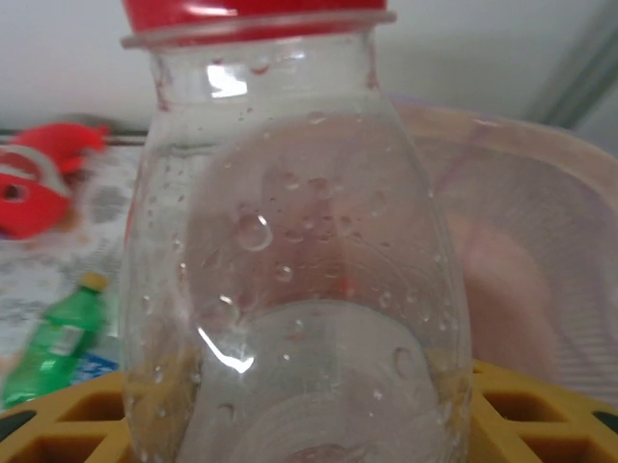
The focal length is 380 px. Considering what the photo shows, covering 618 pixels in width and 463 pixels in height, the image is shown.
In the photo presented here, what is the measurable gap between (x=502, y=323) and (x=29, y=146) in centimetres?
60.9

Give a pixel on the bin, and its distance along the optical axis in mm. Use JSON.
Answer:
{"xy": [541, 270], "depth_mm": 278}

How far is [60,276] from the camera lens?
0.51 meters

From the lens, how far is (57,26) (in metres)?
0.45

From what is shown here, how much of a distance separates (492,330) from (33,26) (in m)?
0.62

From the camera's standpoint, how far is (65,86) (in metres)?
0.54

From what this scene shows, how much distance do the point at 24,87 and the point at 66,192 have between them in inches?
7.27

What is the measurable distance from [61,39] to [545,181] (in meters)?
0.55

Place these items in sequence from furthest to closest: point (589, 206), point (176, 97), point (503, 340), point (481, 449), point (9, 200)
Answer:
point (9, 200)
point (503, 340)
point (589, 206)
point (176, 97)
point (481, 449)

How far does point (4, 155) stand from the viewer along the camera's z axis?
18.98 inches

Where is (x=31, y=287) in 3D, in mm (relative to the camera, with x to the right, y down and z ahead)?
(-372, 77, 504)

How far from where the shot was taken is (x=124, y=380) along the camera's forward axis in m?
0.07

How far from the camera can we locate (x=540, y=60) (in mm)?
465

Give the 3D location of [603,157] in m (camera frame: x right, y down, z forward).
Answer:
(0.155, -0.039, 0.199)

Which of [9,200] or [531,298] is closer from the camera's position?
[531,298]

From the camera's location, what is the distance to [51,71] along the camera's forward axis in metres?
0.52

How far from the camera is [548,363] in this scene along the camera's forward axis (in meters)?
0.28
